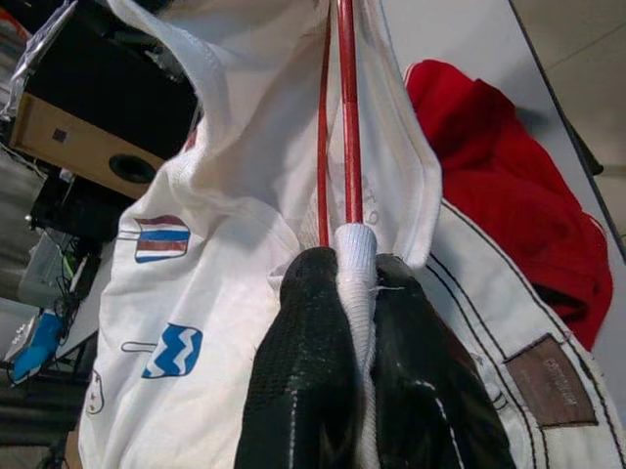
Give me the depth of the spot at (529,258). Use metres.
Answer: 0.210 metres
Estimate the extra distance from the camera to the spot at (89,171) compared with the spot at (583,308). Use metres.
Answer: 0.815 metres
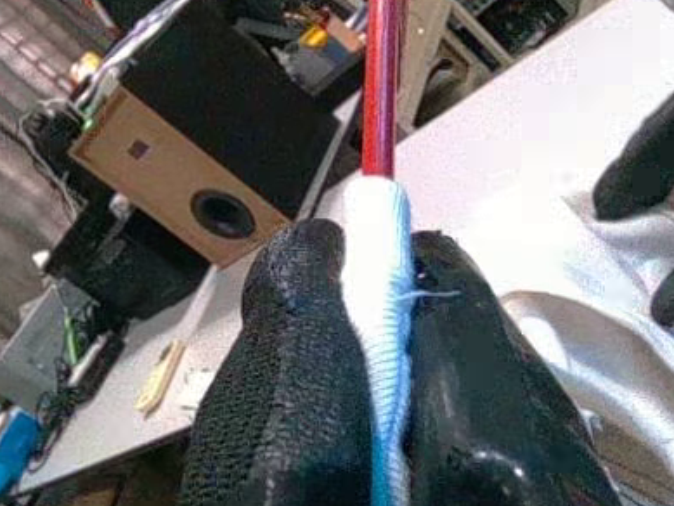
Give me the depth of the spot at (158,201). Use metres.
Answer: 1.171 metres
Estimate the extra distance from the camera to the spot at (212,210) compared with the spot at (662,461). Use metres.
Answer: 0.900 metres
